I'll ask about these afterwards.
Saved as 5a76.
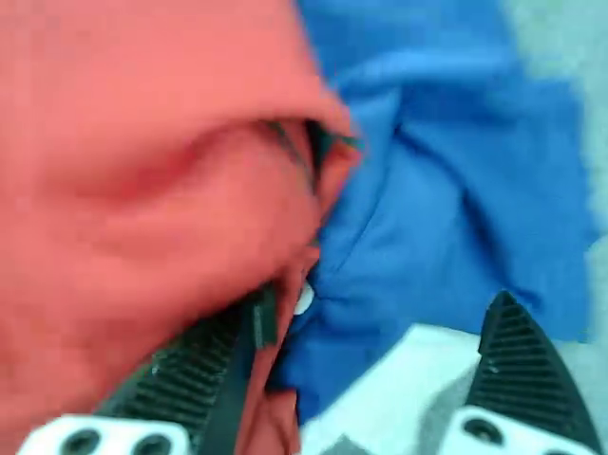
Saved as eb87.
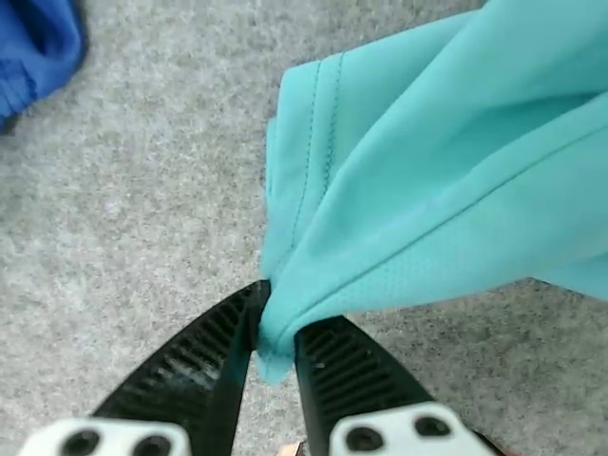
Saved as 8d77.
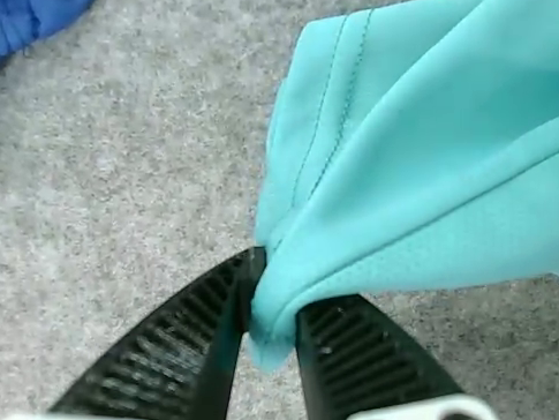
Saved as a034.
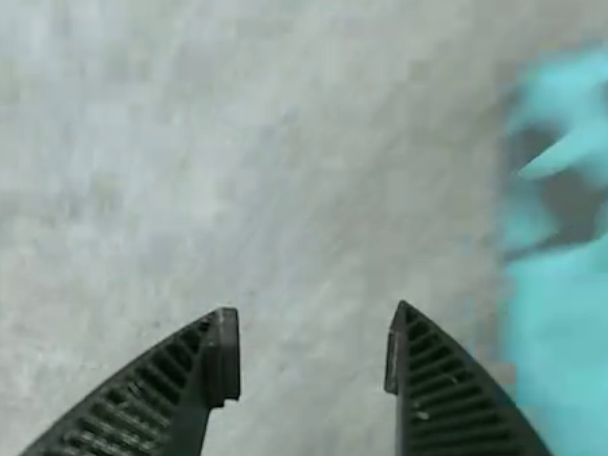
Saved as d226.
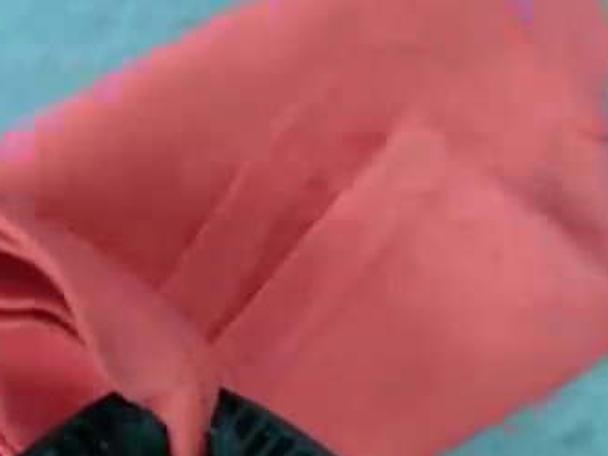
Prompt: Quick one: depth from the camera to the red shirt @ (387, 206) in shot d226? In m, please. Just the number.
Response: 0.208

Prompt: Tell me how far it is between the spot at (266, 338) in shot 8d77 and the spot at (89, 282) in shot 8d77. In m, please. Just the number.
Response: 0.089

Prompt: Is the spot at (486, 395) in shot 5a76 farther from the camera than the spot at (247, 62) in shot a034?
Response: No

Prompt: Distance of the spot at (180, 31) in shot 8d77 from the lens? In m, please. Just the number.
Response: 0.152

